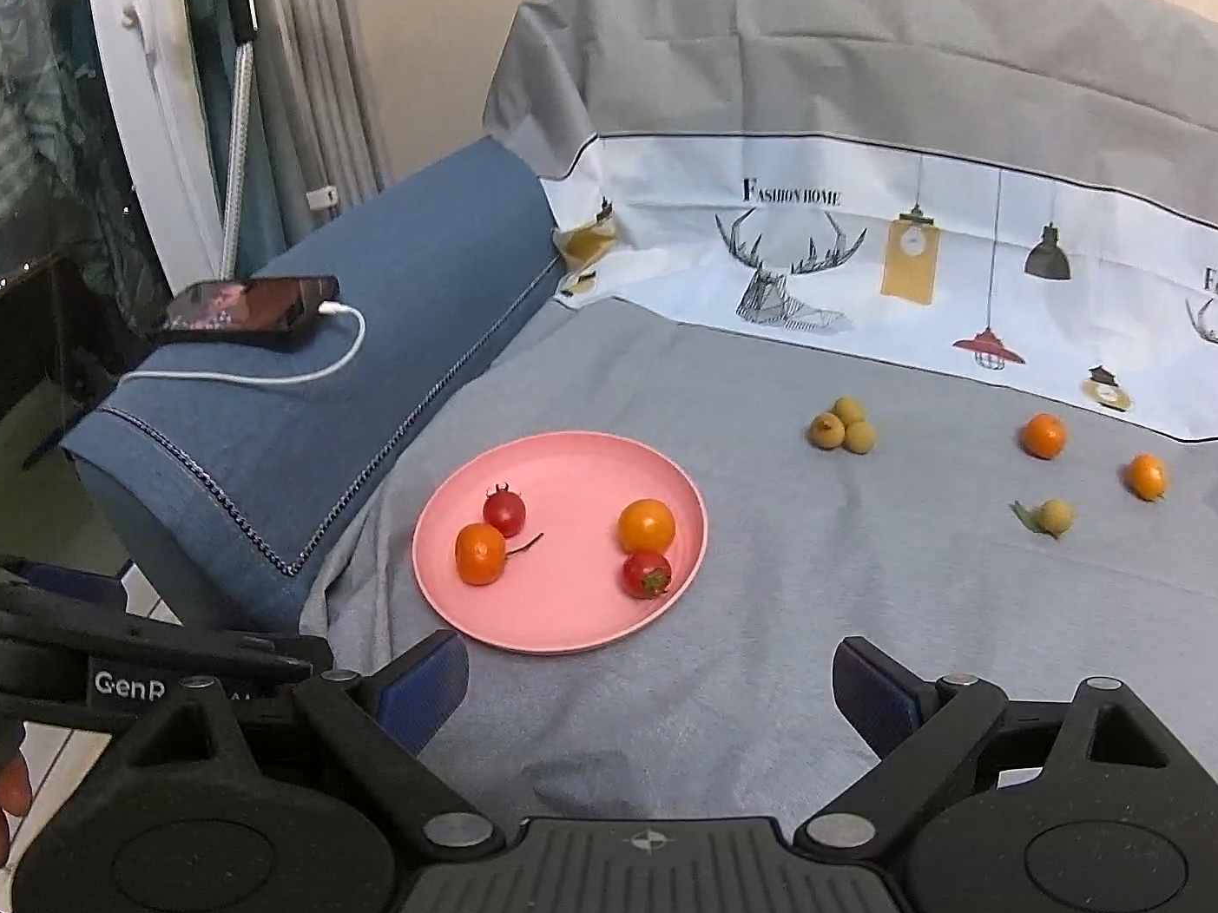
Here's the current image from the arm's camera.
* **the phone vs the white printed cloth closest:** The phone.
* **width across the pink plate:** 19.8 cm.
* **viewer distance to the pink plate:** 39.3 cm.
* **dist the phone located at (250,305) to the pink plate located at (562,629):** 32.4 cm.
